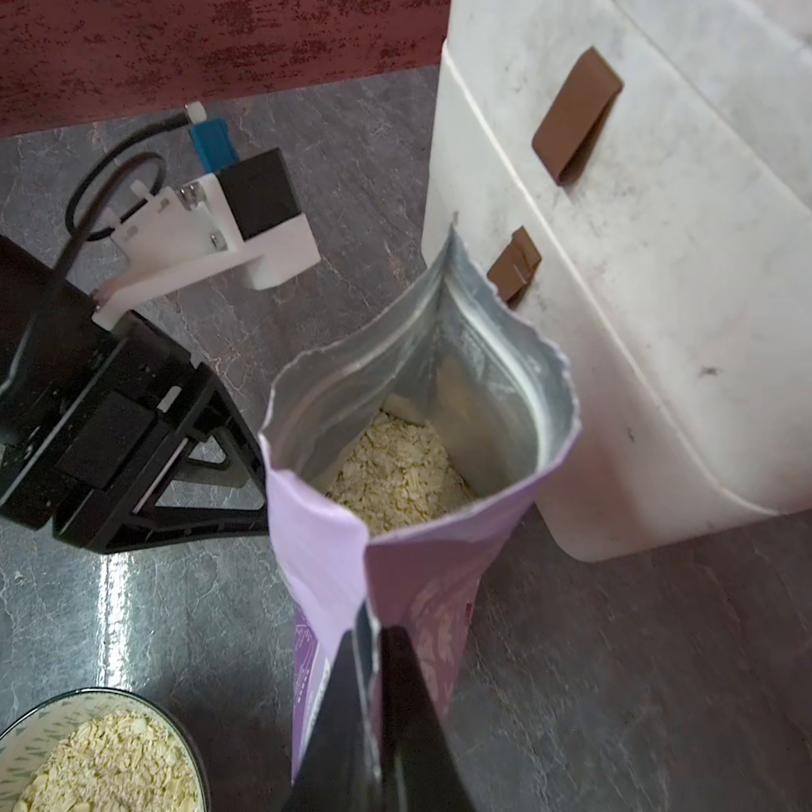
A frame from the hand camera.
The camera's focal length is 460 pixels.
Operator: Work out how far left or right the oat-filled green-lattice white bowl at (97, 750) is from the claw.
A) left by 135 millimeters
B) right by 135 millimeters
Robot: A
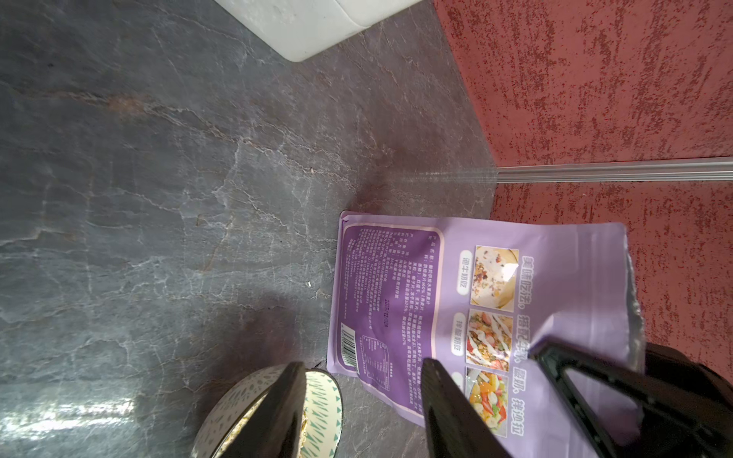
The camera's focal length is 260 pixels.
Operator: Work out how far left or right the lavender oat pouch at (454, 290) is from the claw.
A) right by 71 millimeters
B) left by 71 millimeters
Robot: A
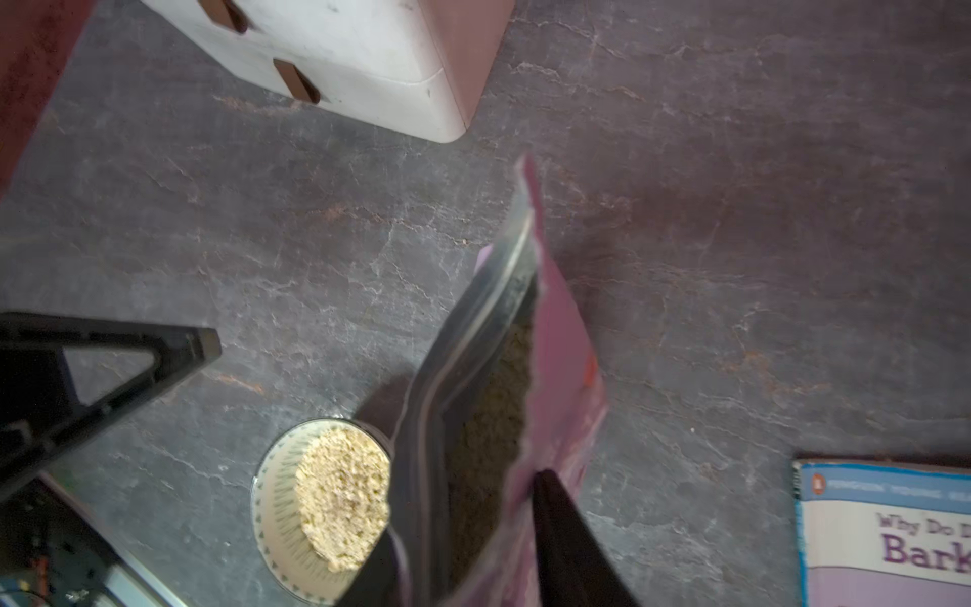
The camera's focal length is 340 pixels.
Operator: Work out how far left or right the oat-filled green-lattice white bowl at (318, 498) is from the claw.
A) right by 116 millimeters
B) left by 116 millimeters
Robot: B
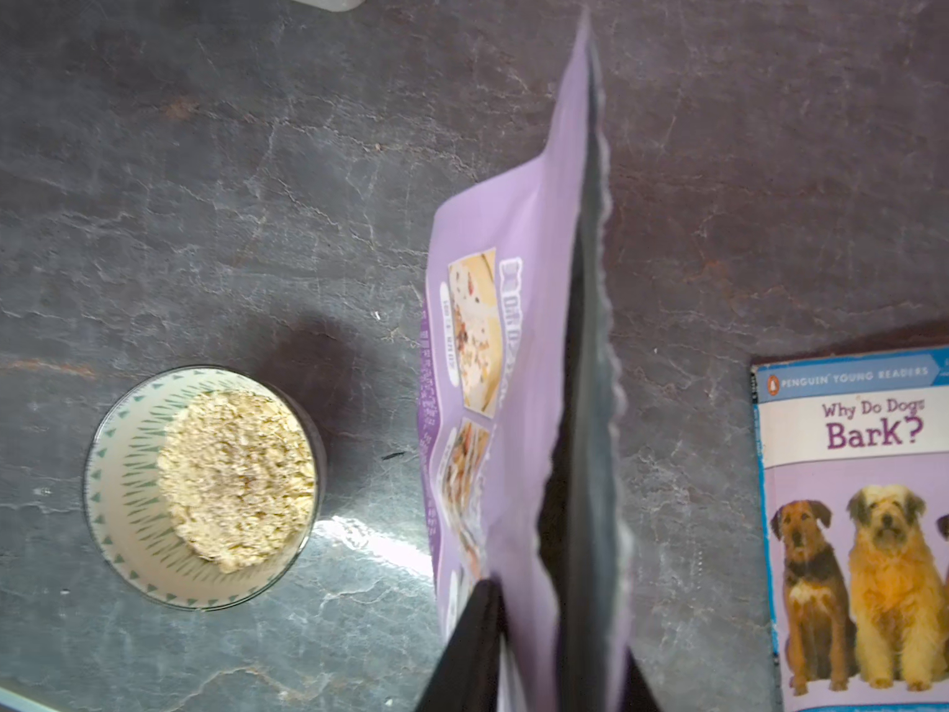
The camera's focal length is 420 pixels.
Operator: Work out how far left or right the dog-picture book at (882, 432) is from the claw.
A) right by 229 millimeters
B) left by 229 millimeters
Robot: A
